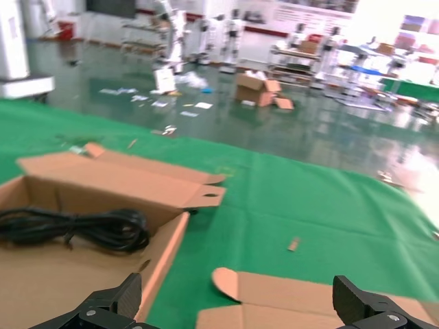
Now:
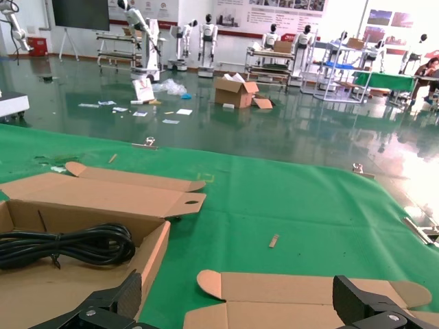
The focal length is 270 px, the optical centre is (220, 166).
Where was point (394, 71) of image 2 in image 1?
[423, 80]
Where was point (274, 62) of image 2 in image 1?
[298, 62]
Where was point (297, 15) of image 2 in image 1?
[326, 16]
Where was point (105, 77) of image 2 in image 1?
[128, 65]
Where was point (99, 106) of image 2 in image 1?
[119, 93]
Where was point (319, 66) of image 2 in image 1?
[345, 70]
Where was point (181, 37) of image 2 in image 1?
[206, 30]
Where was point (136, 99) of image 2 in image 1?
[156, 88]
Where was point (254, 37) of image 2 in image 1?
[280, 35]
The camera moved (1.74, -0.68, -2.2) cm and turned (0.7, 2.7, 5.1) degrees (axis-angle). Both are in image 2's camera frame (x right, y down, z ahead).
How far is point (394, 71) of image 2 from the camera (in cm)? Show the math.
In image 1: (423, 80)
Lens distortion: small
Without the rotation = (423, 80) rotated by (-0.7, -2.7, -5.1) degrees = (395, 70)
Disparity in x = 395 - 394 = 1 px, too small to triangulate
Estimated depth ~ 506.1 cm
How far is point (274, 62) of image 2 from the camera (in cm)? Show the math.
In image 1: (298, 62)
Lens distortion: small
Without the rotation = (298, 62) rotated by (-0.7, -2.7, -5.1) degrees = (275, 61)
Disparity in x = 275 - 274 = 1 px, too small to triangulate
Estimated depth ~ 549.7 cm
